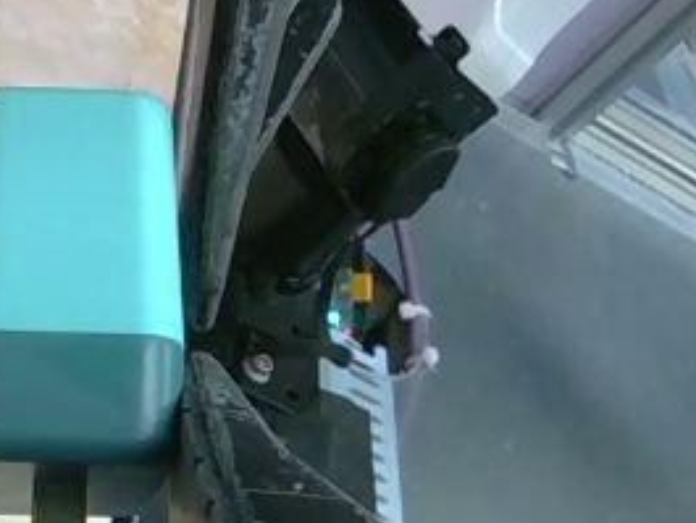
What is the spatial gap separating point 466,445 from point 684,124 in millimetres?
607

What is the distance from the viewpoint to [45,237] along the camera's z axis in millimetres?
123

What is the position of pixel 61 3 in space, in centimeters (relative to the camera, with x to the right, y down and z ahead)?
(-15.6, -14.2, 60.7)

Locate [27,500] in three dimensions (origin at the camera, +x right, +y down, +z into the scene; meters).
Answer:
(-0.036, 0.027, 0.126)

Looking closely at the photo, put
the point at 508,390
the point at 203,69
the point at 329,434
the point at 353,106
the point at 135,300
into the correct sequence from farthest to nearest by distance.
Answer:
the point at 508,390 > the point at 329,434 > the point at 353,106 > the point at 203,69 > the point at 135,300

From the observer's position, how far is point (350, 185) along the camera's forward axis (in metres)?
0.489

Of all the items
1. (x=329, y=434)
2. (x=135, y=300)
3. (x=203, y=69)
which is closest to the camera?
(x=135, y=300)

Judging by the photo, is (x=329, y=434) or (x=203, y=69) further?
(x=329, y=434)

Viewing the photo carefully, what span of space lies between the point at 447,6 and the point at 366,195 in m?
0.083

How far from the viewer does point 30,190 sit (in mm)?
125

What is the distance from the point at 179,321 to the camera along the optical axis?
126 millimetres

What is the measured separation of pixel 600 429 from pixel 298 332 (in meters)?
0.225

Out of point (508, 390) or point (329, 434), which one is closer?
point (329, 434)

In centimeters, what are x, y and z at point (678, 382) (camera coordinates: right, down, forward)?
(19.8, 7.5, 78.0)

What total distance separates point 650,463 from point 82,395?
2.011 feet

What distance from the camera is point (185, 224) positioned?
145 millimetres

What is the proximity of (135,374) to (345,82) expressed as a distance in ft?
1.200

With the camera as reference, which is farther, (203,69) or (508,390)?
(508,390)

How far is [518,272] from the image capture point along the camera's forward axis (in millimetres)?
739

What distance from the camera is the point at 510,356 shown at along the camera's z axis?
672 millimetres

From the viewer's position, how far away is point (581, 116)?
897mm

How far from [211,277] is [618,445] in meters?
0.568

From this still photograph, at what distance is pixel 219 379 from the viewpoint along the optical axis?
134 mm
